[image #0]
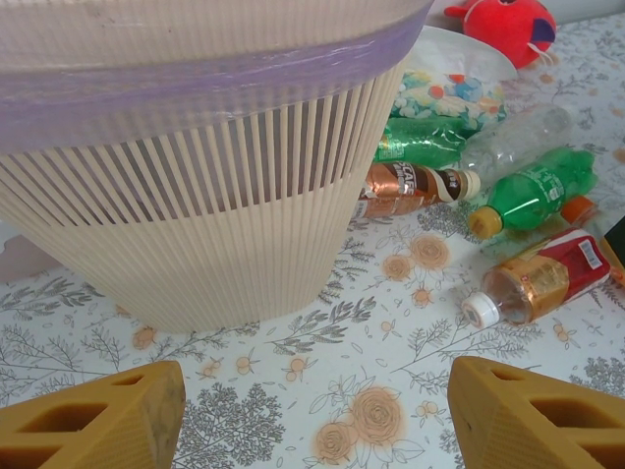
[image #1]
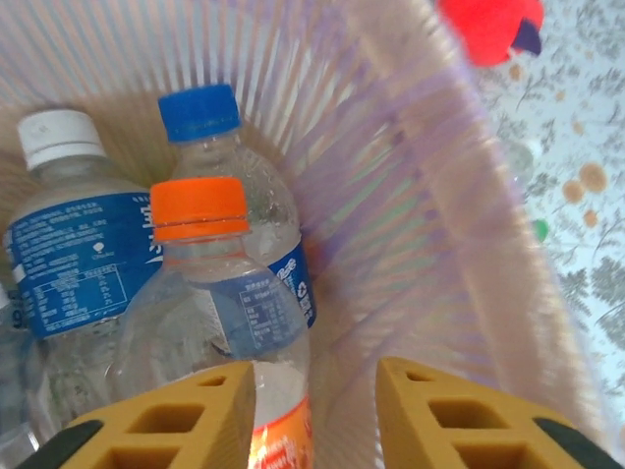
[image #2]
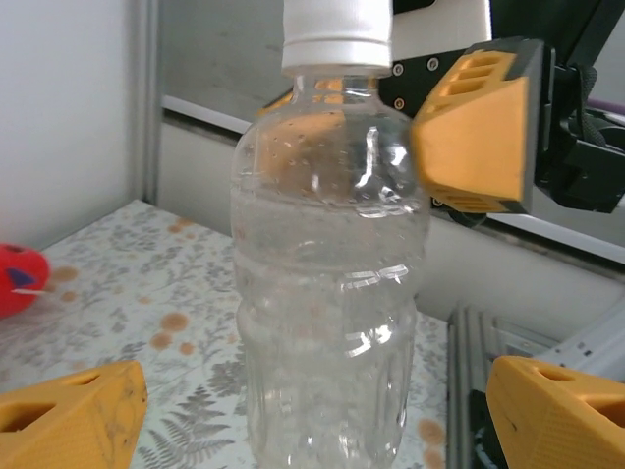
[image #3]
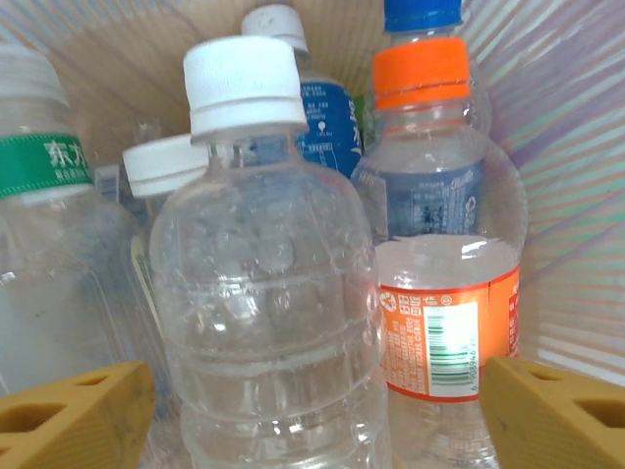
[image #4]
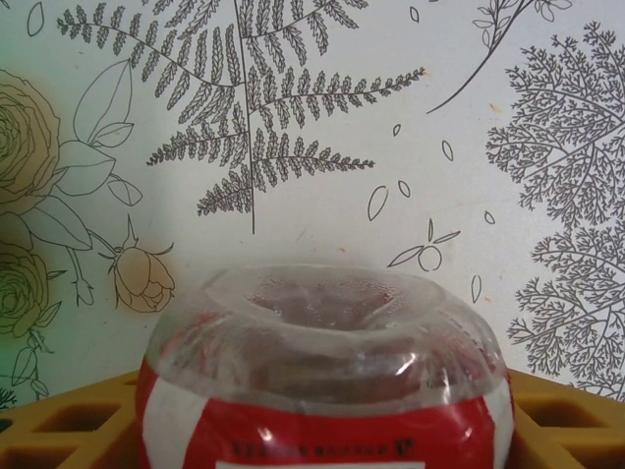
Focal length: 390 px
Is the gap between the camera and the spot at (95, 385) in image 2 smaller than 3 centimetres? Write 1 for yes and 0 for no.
0
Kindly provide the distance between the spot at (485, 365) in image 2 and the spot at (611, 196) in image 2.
approx. 50.9 centimetres
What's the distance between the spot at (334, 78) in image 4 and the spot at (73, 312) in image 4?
approx. 9.7 centimetres
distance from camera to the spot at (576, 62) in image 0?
approx. 60.6 centimetres
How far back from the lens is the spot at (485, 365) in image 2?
approx. 66.9 centimetres
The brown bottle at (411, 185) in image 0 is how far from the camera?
approx. 38.7 centimetres
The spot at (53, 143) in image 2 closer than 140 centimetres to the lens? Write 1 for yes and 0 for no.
1
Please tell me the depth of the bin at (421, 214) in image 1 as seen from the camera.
approx. 10.2 centimetres
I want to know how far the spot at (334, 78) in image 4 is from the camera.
approx. 10.4 centimetres
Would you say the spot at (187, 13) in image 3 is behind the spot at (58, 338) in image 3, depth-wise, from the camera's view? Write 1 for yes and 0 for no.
1
